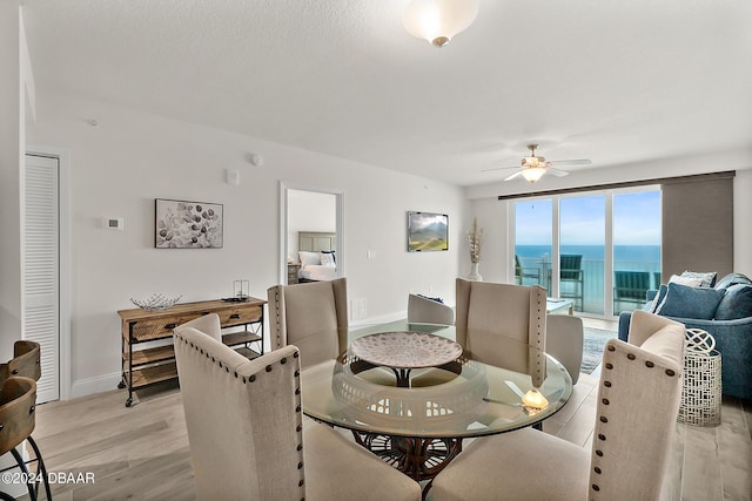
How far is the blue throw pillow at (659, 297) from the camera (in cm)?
348.0
